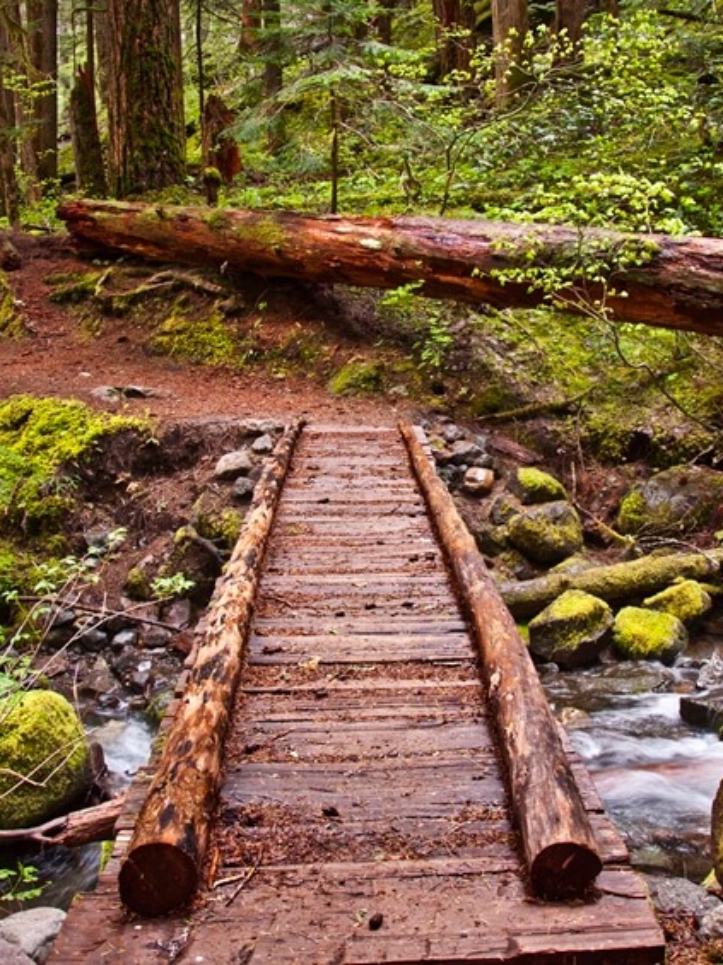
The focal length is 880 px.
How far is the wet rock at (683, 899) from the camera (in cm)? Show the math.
Edges: (649, 892), (722, 902)
Real size ~ 33.2 cm
Size in pixels = sqrt((722 - 649)**2 + (902 - 892)**2) = 74 px
Distance = focal length * real size / size in pixels = 880 * 33.2 / 74 = 394.8 cm
